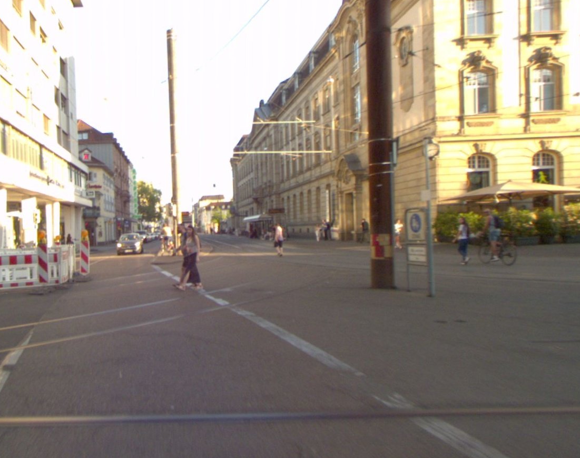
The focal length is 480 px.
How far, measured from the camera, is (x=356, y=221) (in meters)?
39.4

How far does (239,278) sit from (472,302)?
6823mm

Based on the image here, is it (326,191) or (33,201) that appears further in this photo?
(326,191)

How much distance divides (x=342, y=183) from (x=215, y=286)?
99.5 ft

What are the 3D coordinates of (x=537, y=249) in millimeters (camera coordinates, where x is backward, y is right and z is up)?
(-24555, 10049, -978)

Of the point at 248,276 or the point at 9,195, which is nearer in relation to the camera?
the point at 248,276

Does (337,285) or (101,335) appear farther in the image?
(337,285)

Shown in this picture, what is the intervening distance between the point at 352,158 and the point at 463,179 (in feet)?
30.8

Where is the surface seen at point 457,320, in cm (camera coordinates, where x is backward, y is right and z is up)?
(-869, 249, -149)

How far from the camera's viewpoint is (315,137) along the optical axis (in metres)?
53.3

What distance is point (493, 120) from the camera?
33.0 m

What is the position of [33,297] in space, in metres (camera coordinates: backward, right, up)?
(-10.82, -6.45, -1.74)

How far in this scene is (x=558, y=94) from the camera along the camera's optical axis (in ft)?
113

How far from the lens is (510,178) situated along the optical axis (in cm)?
3332

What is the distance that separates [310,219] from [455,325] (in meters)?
47.2

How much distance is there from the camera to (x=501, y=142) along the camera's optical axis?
33117mm

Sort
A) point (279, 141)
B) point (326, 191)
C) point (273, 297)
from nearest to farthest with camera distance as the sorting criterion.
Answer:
point (273, 297) < point (326, 191) < point (279, 141)

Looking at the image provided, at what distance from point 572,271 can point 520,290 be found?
5.16 m

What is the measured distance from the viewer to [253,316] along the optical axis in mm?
8941

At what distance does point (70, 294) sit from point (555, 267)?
15.2m

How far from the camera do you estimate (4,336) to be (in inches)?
270

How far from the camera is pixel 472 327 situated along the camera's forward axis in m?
8.20

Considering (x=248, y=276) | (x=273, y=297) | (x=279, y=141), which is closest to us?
(x=273, y=297)
